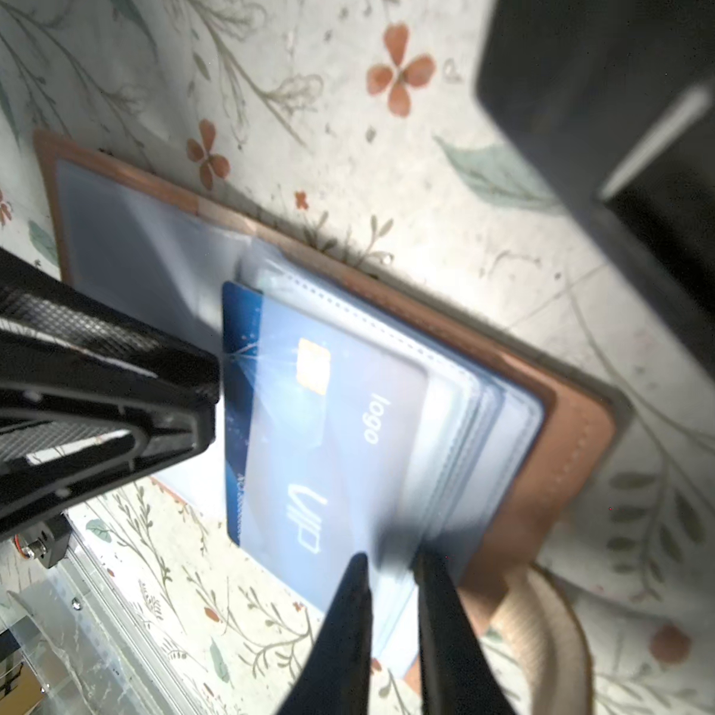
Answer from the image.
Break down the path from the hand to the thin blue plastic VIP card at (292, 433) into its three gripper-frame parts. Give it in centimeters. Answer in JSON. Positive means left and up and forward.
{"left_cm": 2.8, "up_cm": 2.5, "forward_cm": 1.9}
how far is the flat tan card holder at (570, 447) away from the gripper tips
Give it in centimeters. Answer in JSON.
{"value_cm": 5.1}
